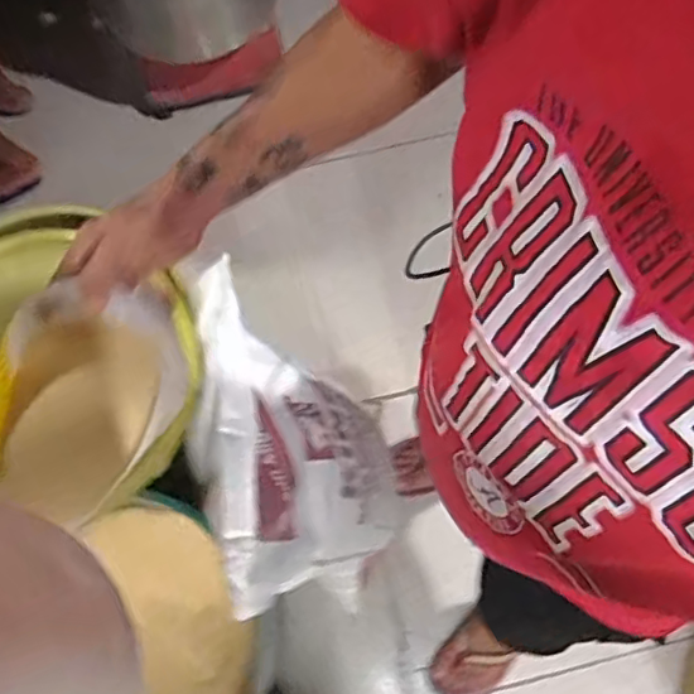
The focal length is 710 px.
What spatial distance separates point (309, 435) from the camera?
1032 mm

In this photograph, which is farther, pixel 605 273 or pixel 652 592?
pixel 652 592

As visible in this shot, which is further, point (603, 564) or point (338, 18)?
point (338, 18)

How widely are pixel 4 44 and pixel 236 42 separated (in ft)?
1.987

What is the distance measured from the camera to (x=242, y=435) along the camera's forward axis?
919 mm

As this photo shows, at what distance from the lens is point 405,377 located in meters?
1.515

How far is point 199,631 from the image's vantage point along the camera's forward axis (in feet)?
3.573

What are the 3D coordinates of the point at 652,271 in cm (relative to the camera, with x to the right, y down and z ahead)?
(11.5, -2.8, 26.8)

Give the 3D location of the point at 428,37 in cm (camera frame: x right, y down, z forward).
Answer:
(5.1, -19.3, 44.3)

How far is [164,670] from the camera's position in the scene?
1.051 m

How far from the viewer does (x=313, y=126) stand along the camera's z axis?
0.563 meters

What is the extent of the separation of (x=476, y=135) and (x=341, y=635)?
3.906 feet

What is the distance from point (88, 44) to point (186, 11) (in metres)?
0.542

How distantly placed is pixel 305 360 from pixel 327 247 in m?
0.245

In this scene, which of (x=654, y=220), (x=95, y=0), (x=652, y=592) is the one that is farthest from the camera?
(x=95, y=0)

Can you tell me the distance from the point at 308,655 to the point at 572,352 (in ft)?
3.862

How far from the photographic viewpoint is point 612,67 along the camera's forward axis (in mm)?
260

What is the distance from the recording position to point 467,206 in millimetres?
385

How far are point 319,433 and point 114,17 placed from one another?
2.985ft

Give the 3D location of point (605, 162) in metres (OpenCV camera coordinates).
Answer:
(0.106, -0.076, 0.293)

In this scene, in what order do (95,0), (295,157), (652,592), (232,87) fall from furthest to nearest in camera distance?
1. (232,87)
2. (95,0)
3. (295,157)
4. (652,592)

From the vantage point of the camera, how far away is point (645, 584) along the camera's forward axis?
0.370 metres

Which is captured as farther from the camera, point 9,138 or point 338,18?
point 9,138
